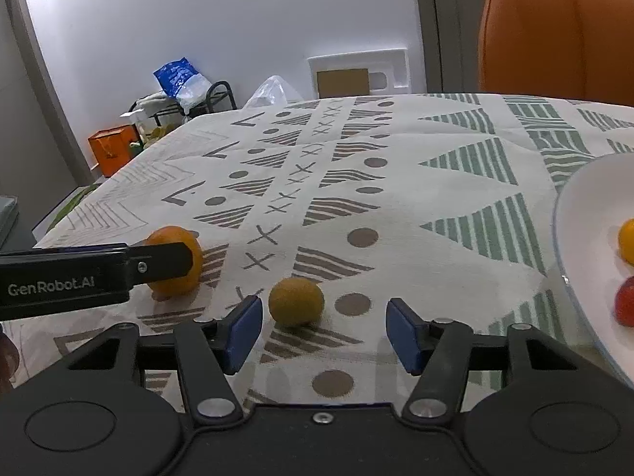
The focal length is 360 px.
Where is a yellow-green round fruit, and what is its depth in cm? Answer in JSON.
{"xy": [294, 302], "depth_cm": 17.2}
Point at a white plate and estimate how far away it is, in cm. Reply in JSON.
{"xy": [620, 187], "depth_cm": 17.2}
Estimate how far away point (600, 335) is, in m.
0.10
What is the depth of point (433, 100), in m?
0.39
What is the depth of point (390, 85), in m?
1.55
